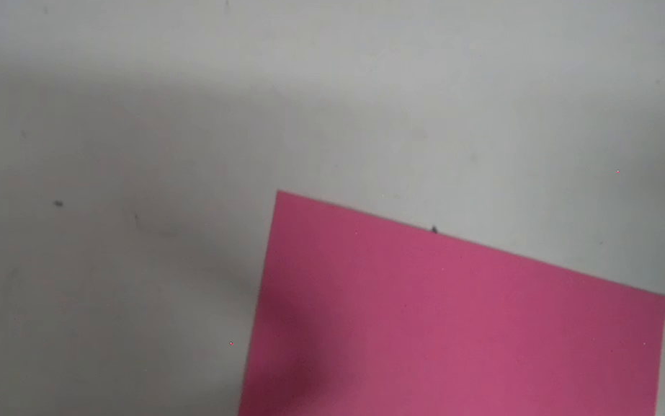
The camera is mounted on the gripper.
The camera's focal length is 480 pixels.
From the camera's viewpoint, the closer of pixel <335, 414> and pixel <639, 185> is pixel <335, 414>.
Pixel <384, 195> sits 5.3 in from the camera.
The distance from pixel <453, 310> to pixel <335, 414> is 1.7 in.
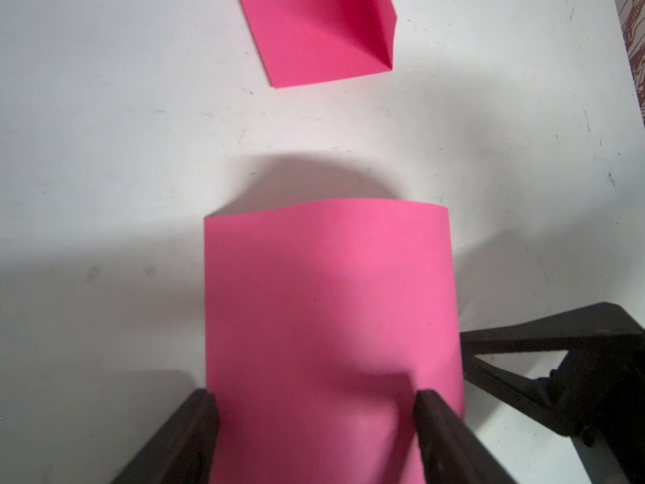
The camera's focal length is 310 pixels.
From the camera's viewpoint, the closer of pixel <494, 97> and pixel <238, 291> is pixel <238, 291>.
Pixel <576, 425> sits 5.5 in from the camera.
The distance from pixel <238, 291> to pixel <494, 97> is 8.7 in.
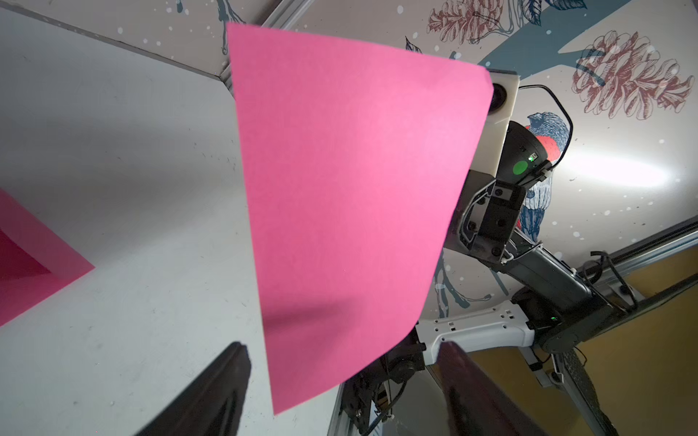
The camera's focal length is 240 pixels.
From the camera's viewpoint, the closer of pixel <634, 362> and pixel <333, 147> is pixel <333, 147>.
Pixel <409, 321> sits 5.9 in from the camera.
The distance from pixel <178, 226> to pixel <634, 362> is 48.1 in.
